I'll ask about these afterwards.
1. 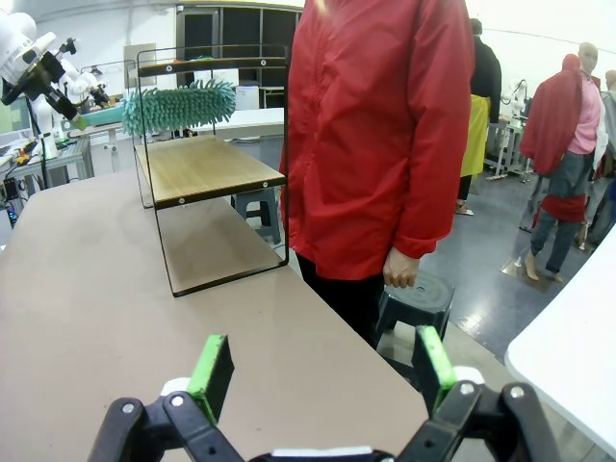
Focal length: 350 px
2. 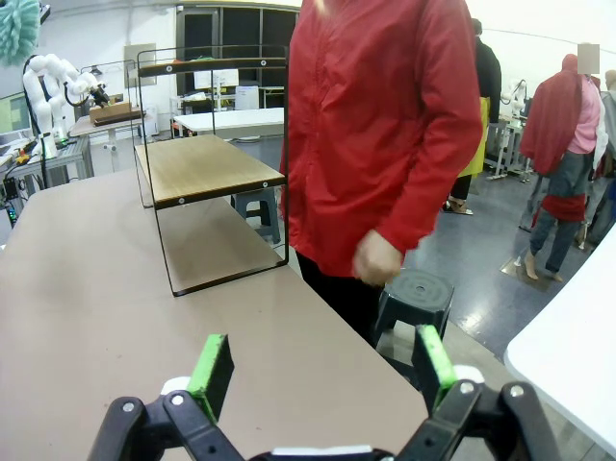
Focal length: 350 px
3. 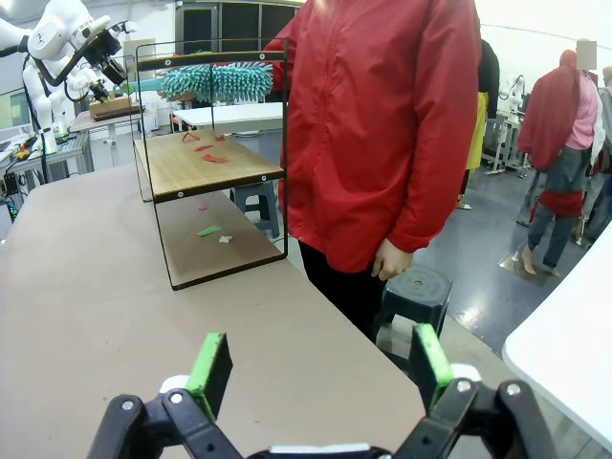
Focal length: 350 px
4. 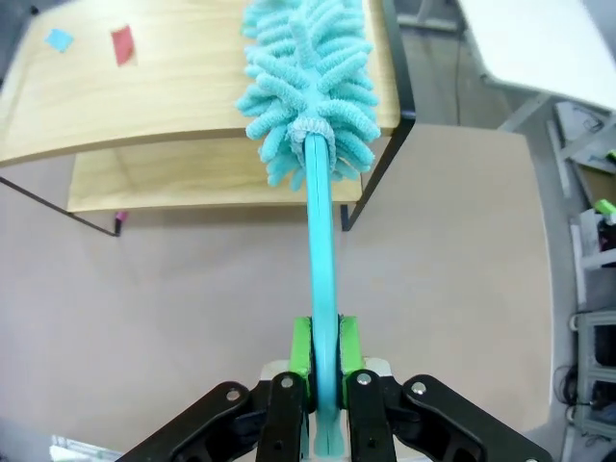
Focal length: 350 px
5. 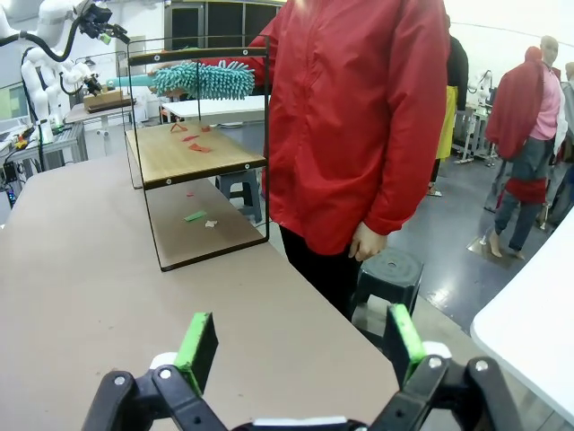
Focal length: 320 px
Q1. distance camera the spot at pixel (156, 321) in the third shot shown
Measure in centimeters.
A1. 45.2

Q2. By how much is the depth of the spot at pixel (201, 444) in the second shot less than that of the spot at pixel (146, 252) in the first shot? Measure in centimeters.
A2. 55.3

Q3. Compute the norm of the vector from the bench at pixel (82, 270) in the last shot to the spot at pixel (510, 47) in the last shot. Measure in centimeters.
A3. 660.7

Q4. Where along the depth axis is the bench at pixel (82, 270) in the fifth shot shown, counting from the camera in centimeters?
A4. 49.9

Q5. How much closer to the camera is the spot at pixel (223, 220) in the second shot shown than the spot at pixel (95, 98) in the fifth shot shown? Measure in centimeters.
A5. 132.6

